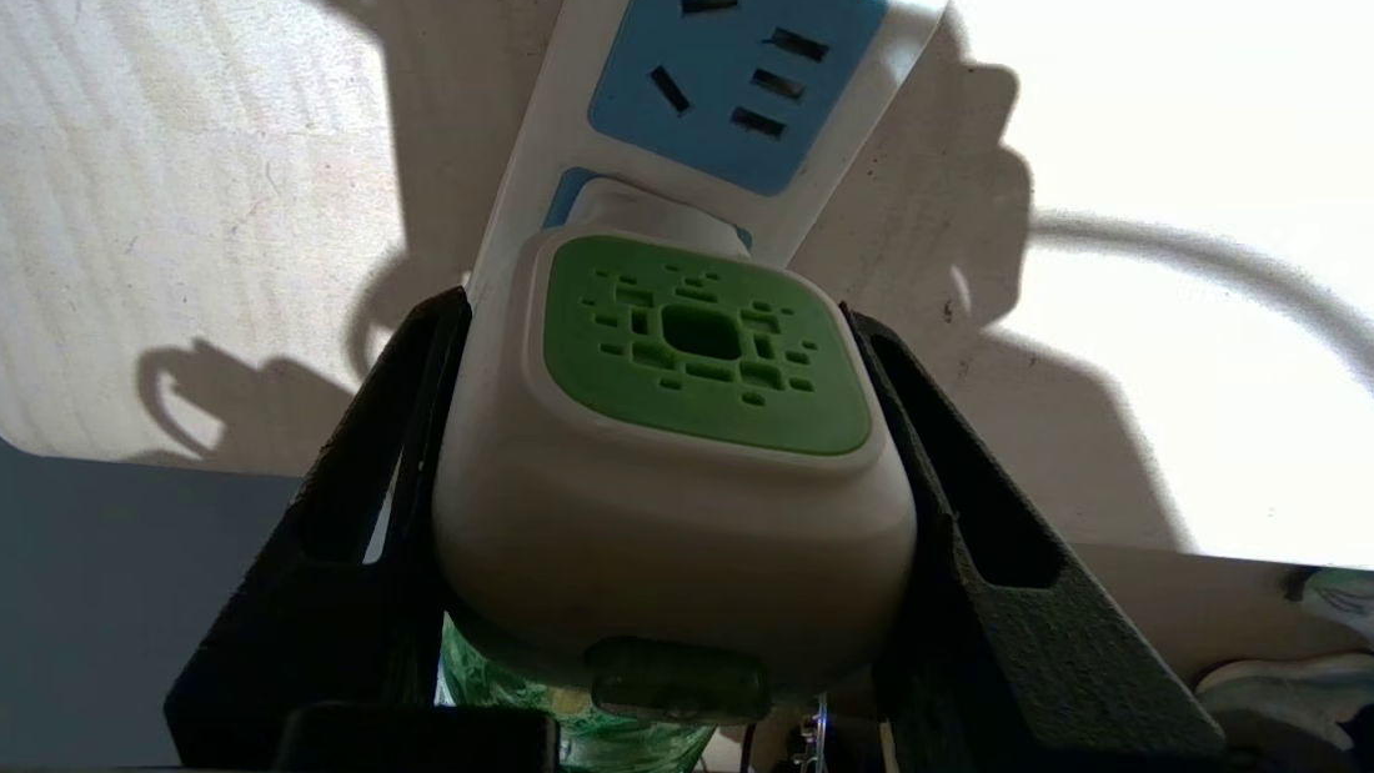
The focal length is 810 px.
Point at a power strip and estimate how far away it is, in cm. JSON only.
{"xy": [752, 11], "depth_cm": 11.0}
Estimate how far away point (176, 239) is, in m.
0.193
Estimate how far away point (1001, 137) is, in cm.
14.6
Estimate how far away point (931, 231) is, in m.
0.162
